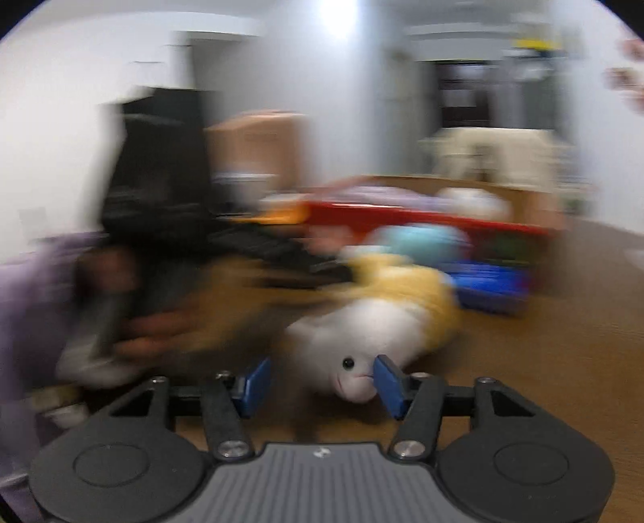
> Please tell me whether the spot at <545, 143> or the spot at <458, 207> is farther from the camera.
spot at <545, 143>
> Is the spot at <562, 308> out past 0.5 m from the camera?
no
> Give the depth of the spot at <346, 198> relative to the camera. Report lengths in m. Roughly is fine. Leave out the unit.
0.48
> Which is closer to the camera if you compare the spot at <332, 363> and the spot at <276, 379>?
spot at <332, 363>
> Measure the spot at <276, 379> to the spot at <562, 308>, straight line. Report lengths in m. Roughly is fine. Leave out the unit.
0.28
